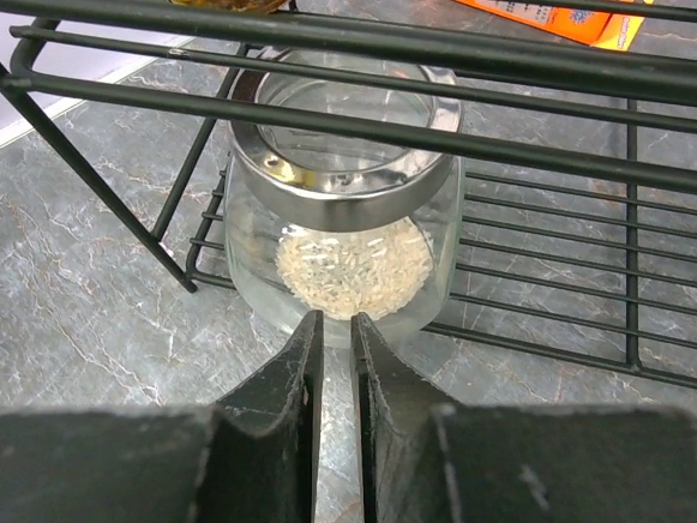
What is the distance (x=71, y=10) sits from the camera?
90mm

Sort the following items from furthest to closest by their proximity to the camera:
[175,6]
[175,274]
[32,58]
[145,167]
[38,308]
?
[145,167]
[38,308]
[175,274]
[32,58]
[175,6]

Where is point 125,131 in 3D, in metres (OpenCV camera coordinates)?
(-0.142, -0.083, 0.295)

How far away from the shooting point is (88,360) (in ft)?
0.762

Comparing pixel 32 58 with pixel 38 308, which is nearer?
pixel 32 58

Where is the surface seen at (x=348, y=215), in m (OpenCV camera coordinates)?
(0.000, -0.015, 0.151)

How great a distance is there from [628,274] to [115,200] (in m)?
0.231

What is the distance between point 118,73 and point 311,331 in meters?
0.286

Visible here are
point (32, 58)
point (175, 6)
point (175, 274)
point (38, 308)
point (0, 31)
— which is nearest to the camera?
point (175, 6)

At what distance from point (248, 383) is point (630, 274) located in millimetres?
209

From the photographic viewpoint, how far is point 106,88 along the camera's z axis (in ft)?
0.383

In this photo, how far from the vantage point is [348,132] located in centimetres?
11.0

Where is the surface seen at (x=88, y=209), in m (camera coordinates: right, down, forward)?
(-0.153, -0.031, 0.272)

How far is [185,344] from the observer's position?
0.233 meters

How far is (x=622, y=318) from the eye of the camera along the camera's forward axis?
0.224 meters

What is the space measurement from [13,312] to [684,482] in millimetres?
295

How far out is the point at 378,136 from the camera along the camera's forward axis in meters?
0.108

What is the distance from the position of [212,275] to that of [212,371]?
0.052m

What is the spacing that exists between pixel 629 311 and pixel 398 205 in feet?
0.460

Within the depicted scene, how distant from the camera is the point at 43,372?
0.231 meters

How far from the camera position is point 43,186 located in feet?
0.921

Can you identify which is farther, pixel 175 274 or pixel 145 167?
pixel 145 167

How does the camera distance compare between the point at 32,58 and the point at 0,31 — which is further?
the point at 0,31
